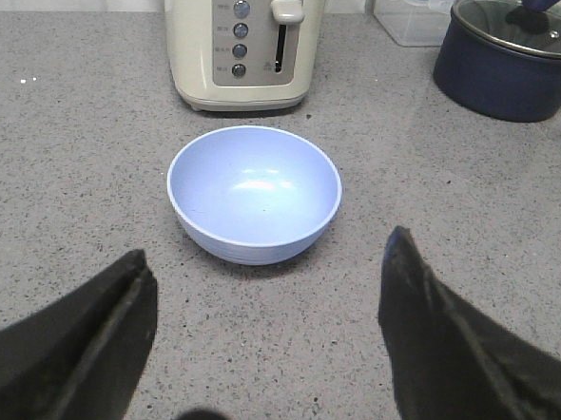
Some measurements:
### Estimate how far from the lens the surface at (396, 14) is. Roughly is fine. Spell it out.
Sixty-five centimetres

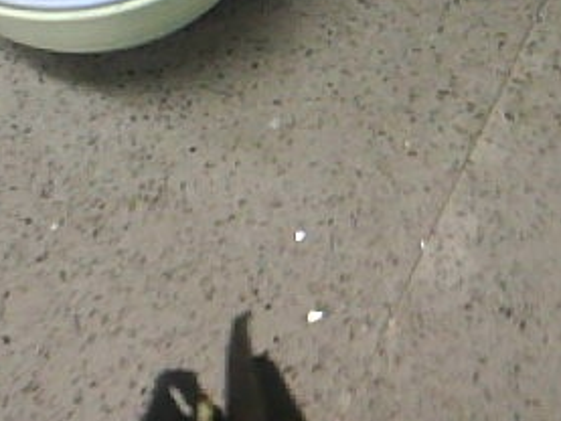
### Estimate how far from the lens the surface at (308, 359) is. Roughly is fine. Spell it out.
Thirty centimetres

